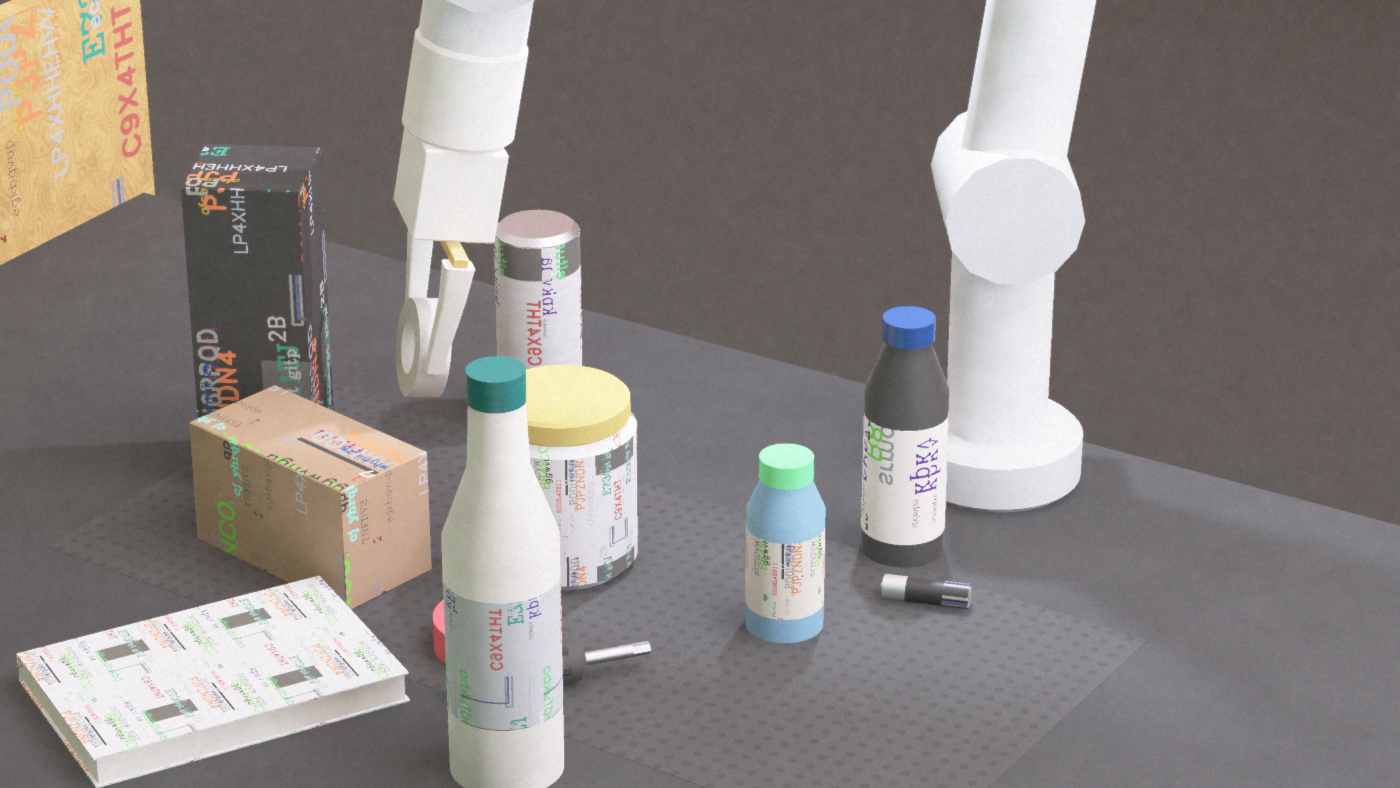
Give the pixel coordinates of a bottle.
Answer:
(905, 445)

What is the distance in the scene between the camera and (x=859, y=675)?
6.076 ft

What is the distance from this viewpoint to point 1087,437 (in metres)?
3.658

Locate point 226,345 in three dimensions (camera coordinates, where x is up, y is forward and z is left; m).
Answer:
(0.029, 2.003, 0.281)

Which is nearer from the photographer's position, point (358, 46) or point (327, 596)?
point (327, 596)

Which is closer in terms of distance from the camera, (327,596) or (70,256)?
(327,596)

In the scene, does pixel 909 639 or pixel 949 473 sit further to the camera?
pixel 949 473

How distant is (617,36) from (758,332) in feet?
3.282

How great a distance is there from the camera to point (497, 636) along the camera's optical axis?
170.1 cm

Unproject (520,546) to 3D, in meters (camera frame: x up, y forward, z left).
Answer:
(-0.076, 1.684, 0.090)

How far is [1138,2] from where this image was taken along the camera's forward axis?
490.8 cm

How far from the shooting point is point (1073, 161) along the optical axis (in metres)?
4.363

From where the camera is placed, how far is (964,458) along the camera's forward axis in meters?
2.011

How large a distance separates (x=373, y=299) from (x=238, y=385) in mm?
292

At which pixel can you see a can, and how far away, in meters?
(538,288), 2.064 meters

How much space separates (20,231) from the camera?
235.6 cm

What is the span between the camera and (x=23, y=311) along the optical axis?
7.472 ft

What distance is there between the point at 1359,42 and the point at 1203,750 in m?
3.124

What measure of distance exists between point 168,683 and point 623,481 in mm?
286
